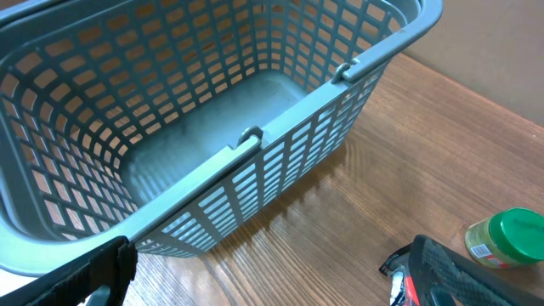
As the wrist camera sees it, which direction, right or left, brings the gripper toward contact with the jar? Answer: Right
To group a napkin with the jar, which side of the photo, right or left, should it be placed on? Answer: Right
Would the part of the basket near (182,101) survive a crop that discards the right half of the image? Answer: Yes
